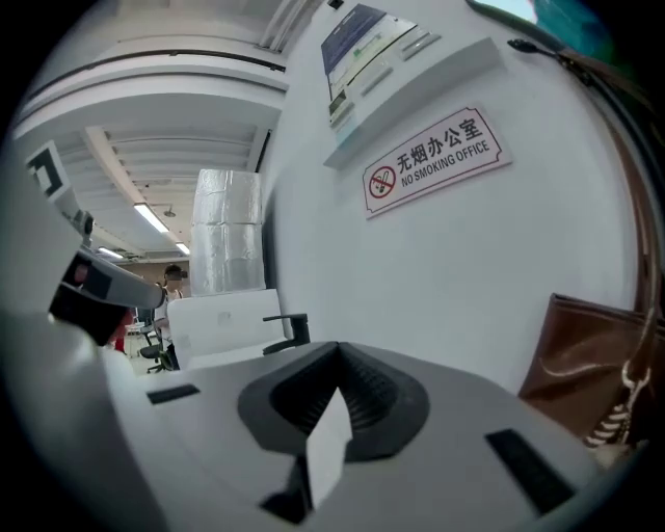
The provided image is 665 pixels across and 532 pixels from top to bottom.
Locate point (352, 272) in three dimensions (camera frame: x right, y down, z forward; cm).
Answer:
(3.6, 1.6, 35.1)

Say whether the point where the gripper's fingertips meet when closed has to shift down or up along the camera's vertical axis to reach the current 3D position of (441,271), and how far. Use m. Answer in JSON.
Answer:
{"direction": "up", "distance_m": 0.044}

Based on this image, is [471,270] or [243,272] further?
[243,272]

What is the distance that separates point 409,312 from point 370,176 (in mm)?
274

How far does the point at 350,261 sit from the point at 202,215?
2.543ft

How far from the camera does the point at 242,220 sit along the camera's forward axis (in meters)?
0.73

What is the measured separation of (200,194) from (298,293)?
0.72 m

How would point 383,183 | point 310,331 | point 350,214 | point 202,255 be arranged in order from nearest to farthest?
1. point 383,183
2. point 350,214
3. point 310,331
4. point 202,255

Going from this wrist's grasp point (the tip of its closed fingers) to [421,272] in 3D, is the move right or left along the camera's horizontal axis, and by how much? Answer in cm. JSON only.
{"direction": "right", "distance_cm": 13.7}

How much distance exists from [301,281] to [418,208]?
17.92 inches

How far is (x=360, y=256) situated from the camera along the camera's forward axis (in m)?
0.33

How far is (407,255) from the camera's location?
9.54 inches

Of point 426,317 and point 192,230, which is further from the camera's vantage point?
point 192,230

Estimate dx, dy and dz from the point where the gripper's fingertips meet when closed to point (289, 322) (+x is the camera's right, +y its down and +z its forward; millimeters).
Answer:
(-206, 204, 560)

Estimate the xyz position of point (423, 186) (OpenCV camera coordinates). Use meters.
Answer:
(0.135, -0.123, 0.211)

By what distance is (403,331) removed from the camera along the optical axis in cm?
24.8

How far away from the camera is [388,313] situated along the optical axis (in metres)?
0.28

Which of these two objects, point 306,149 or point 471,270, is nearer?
point 471,270

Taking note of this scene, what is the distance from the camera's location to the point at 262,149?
4.409 ft

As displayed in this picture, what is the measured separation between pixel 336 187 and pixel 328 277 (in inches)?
9.65

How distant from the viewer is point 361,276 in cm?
33.1

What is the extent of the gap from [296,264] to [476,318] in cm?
56.5

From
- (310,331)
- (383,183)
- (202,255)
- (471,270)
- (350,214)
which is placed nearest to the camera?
(471,270)

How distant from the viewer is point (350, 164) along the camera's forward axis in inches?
13.54

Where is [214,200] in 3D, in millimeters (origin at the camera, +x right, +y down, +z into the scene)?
(-626, -337, 651)

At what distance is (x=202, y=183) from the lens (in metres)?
0.61

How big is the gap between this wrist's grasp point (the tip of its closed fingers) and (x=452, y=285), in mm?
185
